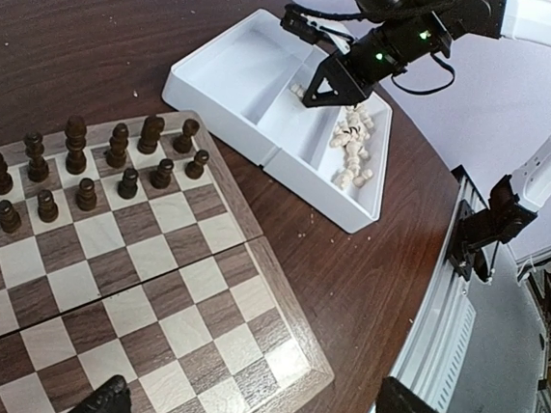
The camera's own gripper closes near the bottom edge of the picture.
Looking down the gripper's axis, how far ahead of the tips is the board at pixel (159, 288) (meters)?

That'd be 0.122 m.

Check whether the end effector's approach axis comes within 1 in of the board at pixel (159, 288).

Nope.

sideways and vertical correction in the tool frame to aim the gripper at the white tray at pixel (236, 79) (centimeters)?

Shift 2.4 cm left and 10.3 cm up.

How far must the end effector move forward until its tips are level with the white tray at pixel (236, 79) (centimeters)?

Roughly 36.9 cm.

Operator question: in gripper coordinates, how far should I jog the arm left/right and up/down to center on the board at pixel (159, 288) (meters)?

It's 0.068 m left and 0.043 m down in the gripper's frame.

